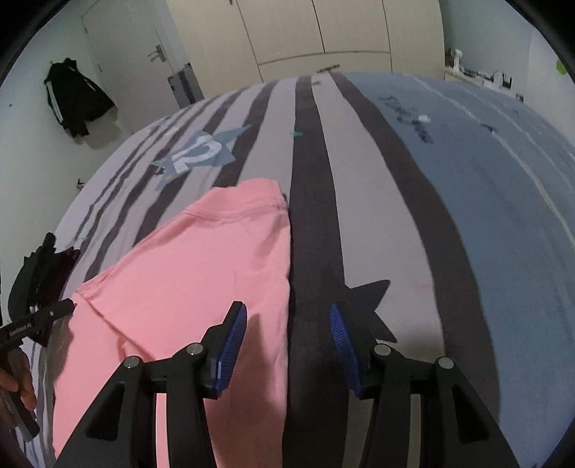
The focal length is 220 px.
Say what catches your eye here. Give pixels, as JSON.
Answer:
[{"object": "bedding", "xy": [484, 179]}]

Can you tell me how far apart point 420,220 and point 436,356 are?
0.106 meters

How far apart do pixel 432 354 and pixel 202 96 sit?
163.2 centimetres

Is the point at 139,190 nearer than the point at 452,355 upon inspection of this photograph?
No

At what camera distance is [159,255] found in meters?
0.186

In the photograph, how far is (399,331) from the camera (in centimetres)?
11.3

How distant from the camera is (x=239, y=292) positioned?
149 millimetres

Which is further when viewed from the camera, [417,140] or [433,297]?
[417,140]

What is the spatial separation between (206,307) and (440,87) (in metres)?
0.737

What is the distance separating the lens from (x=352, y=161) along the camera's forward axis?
0.718 ft

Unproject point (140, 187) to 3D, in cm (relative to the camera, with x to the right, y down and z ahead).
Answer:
(-25.9, -10.8, 31.7)

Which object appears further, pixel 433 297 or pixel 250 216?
pixel 250 216

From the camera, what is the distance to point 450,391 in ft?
0.157

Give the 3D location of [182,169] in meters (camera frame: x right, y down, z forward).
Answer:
(-0.166, -0.126, 0.307)

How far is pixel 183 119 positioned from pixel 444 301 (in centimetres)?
71.4

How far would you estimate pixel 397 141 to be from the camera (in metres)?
0.230

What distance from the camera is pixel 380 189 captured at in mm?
185

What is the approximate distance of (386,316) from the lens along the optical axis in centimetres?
12.1
